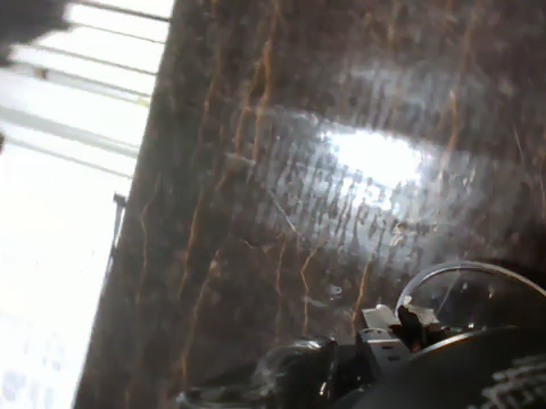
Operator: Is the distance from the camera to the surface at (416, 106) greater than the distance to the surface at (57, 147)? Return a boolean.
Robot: false
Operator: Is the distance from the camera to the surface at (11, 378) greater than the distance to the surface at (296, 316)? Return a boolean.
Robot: true
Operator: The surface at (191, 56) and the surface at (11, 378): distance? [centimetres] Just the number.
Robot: 32.0
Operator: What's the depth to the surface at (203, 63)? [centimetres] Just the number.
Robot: 42.5
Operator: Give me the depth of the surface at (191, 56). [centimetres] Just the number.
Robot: 42.8
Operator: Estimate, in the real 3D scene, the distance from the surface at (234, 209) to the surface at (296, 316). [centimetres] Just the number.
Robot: 9.8
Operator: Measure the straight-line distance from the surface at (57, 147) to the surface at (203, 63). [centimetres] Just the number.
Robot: 14.9
